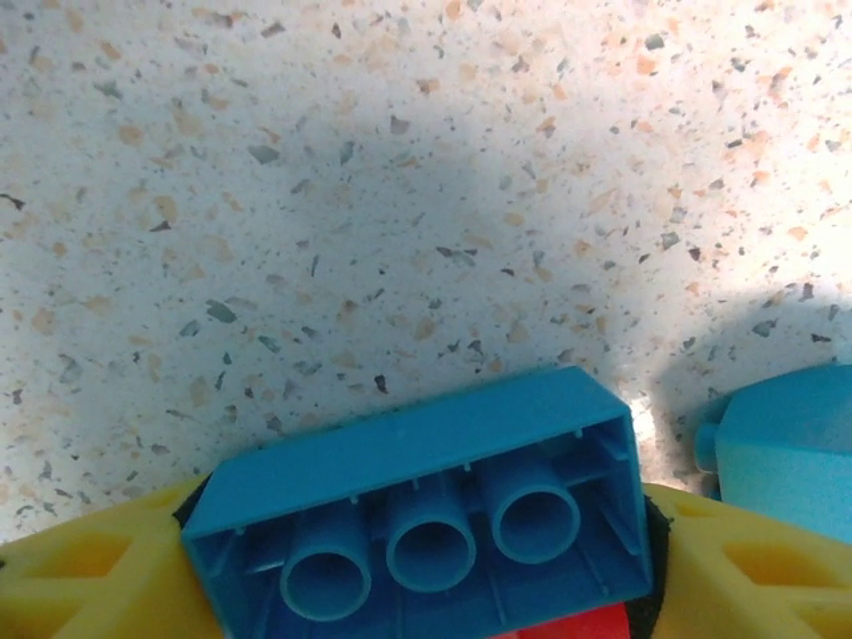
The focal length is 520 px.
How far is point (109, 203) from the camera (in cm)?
8.0
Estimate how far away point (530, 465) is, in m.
0.08
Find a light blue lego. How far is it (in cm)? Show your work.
Location: (481, 511)
Edges: (205, 586), (637, 471)
Apparent size = √((637 − 205)² + (586 − 471)²) = 447 px
Actual size ≈ 6.2 cm
Depth = focal length × actual size ÷ apparent size = 520 × 6.2 ÷ 447 = 7.2 cm
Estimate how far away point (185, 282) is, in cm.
8.4
